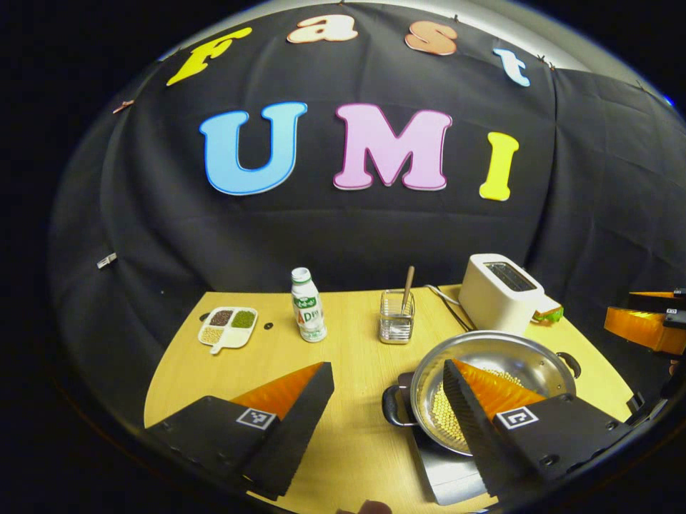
Prompt: Could you estimate how far the surface at column 408, row 331 is from the camera in cm? Return JSON.
Response: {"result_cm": 45.8}

Prompt: Find the stick and give the pixel. Return JSON.
Response: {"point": [409, 283]}

Prompt: What's the distance to the white toaster at pixel column 499, row 293 from the camera position in cm? Return JSON.
Response: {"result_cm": 38.1}

Prompt: what's the real distance the surface at column 295, row 276 to the steel pot at pixel column 503, row 365
(Unit: cm) Return JSON.
Response: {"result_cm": 43.7}

Prompt: I want to know how far the surface at column 441, row 153 is from the surface at column 302, row 361. (Unit: cm) Return JSON.
Response: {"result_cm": 74.7}

